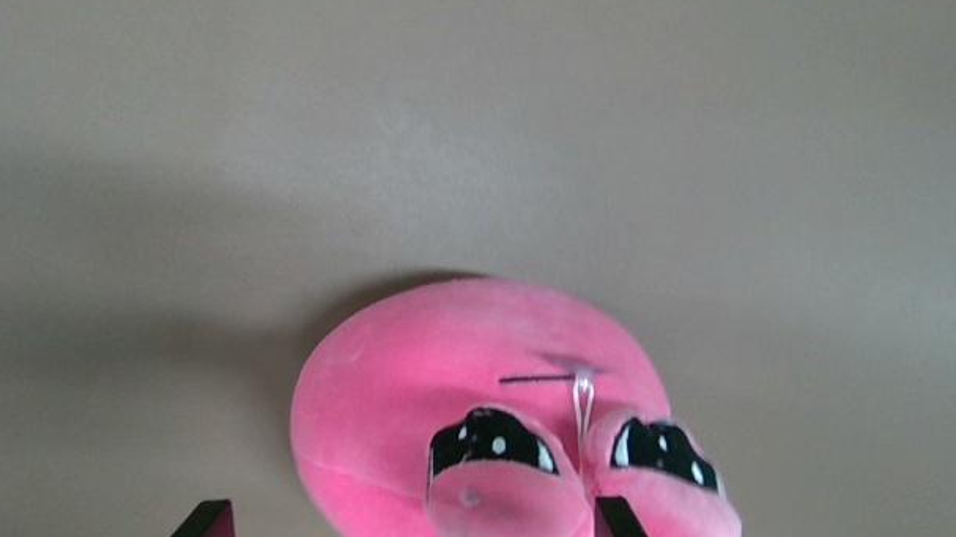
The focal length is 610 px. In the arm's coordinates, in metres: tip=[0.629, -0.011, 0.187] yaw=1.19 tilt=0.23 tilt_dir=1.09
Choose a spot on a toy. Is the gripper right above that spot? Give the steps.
Toy: pixel (468, 427)
Spot straight below the gripper: (380, 412)
Offset right in the picture ≈ 0.024 m
Offset up in the picture ≈ 0.007 m, ignoring height (the point only appears below the landing spot because of the viewpoint)
Picture right, in the arm's axes = (cos(yaw), sin(yaw)) = (cos(1.19), sin(1.19)) = (0.372, 0.928)
Picture up, in the arm's axes = (-sin(yaw), cos(yaw)) = (-0.928, 0.372)
Move = offset right × picture right + offset up × picture up = 0.024 × (0.372, 0.928) + 0.007 × (-0.928, 0.372) = (0.002, 0.025) m
New position = tip + move = (0.629, -0.011) + (0.002, 0.025) = (0.631, 0.014) m
Length of the move = √(0.002² + 0.025²) = 0.025 m
Lined up (within 0.02 m)? 0.025 ≥ 0.02, so no
